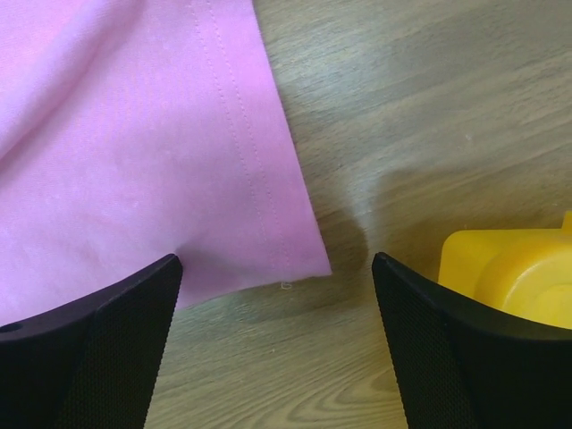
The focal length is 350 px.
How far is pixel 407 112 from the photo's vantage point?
144 mm

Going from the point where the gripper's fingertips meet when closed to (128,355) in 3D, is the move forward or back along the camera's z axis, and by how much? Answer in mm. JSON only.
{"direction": "back", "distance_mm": 47}

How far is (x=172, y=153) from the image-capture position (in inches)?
5.61

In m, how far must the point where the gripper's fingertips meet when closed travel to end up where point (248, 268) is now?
0.01

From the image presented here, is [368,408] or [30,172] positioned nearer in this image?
[30,172]

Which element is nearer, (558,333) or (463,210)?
(558,333)

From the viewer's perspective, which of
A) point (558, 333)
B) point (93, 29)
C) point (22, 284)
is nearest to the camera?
point (558, 333)

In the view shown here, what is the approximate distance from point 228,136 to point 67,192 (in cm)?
7.1

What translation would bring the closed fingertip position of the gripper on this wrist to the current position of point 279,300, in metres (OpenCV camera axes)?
(0.002, 0.020, 0.014)

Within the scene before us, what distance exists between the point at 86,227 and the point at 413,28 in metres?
0.16

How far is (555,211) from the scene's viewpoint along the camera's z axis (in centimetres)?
16.0

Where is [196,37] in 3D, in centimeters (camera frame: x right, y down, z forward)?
(-3.5, -6.8, 13.2)

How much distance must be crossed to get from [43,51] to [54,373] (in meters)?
0.12

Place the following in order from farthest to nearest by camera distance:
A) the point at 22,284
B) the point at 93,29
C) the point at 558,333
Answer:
the point at 22,284
the point at 93,29
the point at 558,333

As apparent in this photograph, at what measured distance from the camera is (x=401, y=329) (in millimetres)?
113

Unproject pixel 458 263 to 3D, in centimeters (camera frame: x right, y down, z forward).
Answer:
(6.5, 1.8, 13.2)

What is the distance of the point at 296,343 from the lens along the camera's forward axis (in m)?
0.17

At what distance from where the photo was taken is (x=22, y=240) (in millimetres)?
148

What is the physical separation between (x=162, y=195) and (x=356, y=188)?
0.270 ft

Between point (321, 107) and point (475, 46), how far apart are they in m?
0.07

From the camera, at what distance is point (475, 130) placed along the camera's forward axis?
148 mm

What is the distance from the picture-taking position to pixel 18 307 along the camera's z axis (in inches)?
6.13

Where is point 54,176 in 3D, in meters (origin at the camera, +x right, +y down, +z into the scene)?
(-0.095, -0.016, 0.142)

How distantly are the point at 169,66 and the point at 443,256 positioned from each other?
136mm

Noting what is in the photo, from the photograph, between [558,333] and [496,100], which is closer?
[558,333]

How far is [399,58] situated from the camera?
0.14 m

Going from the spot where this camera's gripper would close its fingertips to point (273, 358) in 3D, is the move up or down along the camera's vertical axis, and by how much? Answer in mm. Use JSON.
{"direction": "down", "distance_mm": 50}
